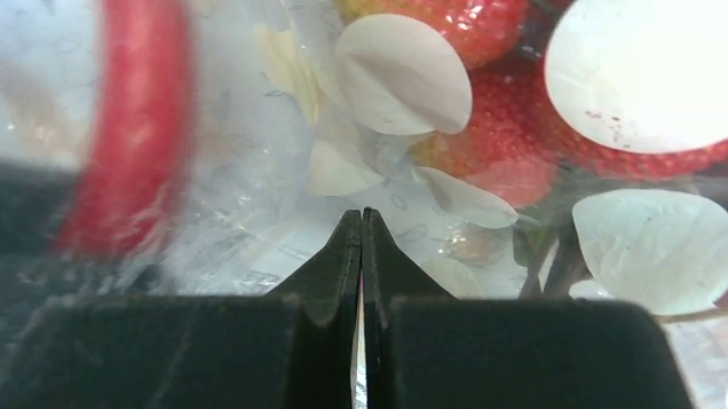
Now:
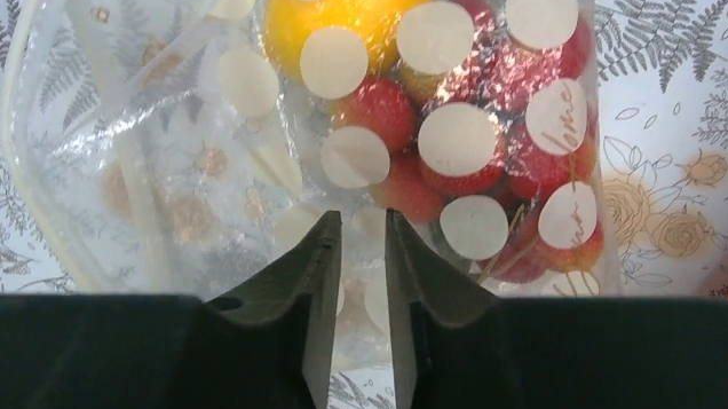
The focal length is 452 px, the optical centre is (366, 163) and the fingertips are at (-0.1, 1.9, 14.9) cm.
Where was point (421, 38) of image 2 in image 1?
out of view
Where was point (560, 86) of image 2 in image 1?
out of view
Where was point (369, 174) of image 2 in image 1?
[431, 116]
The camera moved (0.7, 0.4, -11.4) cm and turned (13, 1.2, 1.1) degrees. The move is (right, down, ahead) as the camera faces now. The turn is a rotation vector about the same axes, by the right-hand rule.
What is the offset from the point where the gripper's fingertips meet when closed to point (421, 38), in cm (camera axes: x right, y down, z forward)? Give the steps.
Match in image 1: out of view, so can't triangulate
Depth by eye: about 17.5 cm
Right of the camera = (x - centre x) * depth / focal length = (421 - 366) * 17.5 / 452 = 2.1 cm
Down from the camera = (y - centre y) * depth / focal length = (38 - 163) * 17.5 / 452 = -4.8 cm
From the fingertips = (right, down, depth) - fingertips = (2.1, -4.8, 17.5) - (-0.1, 1.9, 14.9) = (2.2, -6.7, 2.6) cm
Between the fingers? no
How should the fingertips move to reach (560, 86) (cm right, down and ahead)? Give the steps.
Match in image 1: out of view, so can't triangulate
Depth by eye: about 17.3 cm
Right of the camera = (x - centre x) * depth / focal length = (560 - 366) * 17.3 / 452 = 7.4 cm
Down from the camera = (y - centre y) * depth / focal length = (86 - 163) * 17.3 / 452 = -2.9 cm
From the fingertips = (right, down, depth) - fingertips = (7.4, -2.9, 17.3) - (-0.1, 1.9, 14.9) = (7.5, -4.8, 2.4) cm
Between the fingers? no
